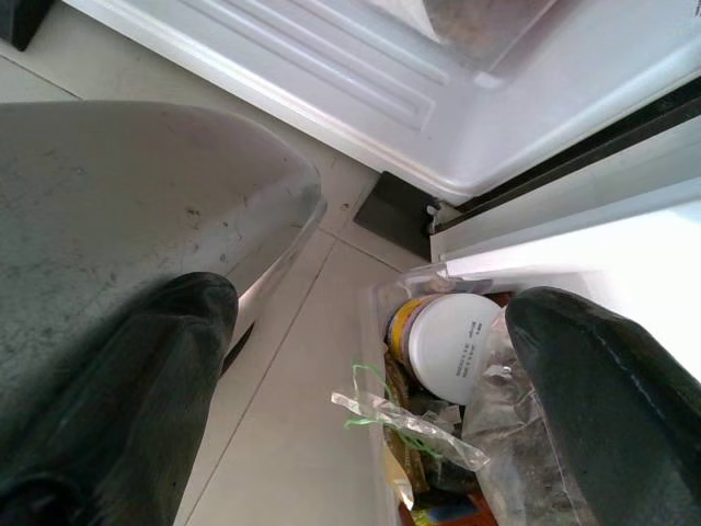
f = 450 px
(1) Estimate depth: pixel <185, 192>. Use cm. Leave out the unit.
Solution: 11.0
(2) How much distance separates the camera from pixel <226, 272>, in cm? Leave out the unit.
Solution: 11.3
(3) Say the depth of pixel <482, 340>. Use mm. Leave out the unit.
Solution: 322
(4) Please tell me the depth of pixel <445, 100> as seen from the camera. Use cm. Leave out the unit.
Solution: 41.8
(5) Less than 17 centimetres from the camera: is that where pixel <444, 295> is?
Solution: No
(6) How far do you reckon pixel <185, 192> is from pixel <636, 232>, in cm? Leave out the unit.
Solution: 16.7
